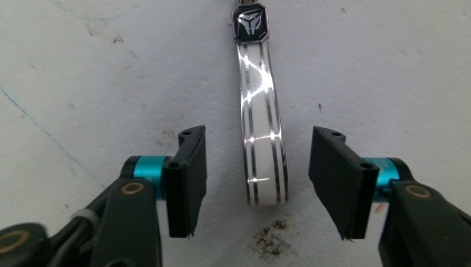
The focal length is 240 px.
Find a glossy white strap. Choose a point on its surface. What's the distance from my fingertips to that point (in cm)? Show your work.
Where the fingertips would meet: pixel (256, 149), depth ≈ 11.4 cm
Glossy white strap: pixel (262, 128), depth ≈ 9.9 cm
Ahead = object depth - fingertip depth = 9.9 - 11.4 = -1.5 cm
Right of the fingertips ≈ 0.2 cm
Down from the fingertips ≈ -1.0 cm
Distance = √(ahead² + right² + down²) = √((-1.5)² + 0.2² + (-1.0)²) = 1.8 cm
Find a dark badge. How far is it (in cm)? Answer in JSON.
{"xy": [250, 22], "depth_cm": 10.7}
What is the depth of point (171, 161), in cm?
7.3
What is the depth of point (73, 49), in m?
0.121
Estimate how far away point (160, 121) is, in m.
0.120
